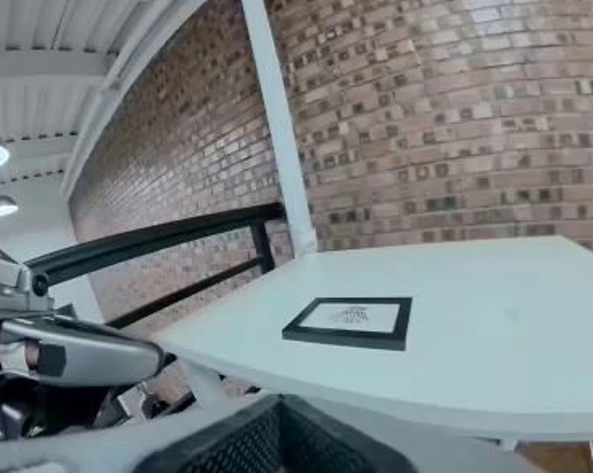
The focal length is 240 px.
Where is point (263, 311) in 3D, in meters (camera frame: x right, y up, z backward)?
(-0.060, -0.135, -0.420)

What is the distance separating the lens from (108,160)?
2.06m

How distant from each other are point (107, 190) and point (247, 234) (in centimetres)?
199.9

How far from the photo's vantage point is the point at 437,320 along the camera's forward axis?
10.89 inches

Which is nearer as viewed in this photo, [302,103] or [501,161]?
[501,161]

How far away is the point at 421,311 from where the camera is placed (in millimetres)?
309

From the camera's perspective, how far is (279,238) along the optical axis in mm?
1235

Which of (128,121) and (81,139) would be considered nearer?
(128,121)

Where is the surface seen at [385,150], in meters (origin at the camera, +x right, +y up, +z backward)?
(0.342, 0.337, -0.908)

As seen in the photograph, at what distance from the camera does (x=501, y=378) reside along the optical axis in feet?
0.51

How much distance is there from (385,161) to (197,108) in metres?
1.11

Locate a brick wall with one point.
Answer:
[492, 103]

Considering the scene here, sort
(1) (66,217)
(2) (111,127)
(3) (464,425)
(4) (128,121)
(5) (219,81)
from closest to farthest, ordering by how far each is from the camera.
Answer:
(3) (464,425), (5) (219,81), (4) (128,121), (2) (111,127), (1) (66,217)

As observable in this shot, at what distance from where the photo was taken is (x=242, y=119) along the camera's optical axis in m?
1.20

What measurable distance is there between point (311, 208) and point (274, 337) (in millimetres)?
855

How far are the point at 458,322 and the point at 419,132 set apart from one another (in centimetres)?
79.2

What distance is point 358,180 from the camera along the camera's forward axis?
98.8cm

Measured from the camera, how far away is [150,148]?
1.64m
